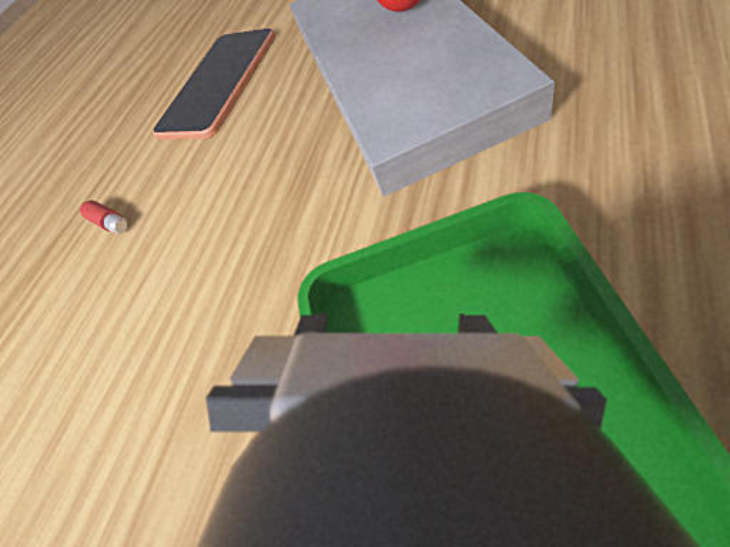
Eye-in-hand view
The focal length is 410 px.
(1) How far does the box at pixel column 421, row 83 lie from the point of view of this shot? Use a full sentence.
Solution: The box at pixel column 421, row 83 is at a depth of 26.1 cm.
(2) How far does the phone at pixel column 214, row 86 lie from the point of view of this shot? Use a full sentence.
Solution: The phone at pixel column 214, row 86 is at a depth of 37.7 cm.
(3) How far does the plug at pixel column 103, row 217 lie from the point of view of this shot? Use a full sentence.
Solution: The plug at pixel column 103, row 217 is at a depth of 30.9 cm.
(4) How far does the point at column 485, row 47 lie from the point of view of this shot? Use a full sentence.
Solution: The point at column 485, row 47 is at a depth of 26.0 cm.
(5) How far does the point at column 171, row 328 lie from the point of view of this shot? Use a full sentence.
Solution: The point at column 171, row 328 is at a depth of 25.3 cm.
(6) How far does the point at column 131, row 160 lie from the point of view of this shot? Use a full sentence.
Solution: The point at column 131, row 160 is at a depth of 36.8 cm.
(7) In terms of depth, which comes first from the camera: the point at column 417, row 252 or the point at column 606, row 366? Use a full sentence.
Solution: Of the two, the point at column 417, row 252 and the point at column 606, row 366, the one nearest the camera is the point at column 606, row 366.
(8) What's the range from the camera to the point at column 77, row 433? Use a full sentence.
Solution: The distance between the lens and the point at column 77, row 433 is 23.4 cm.
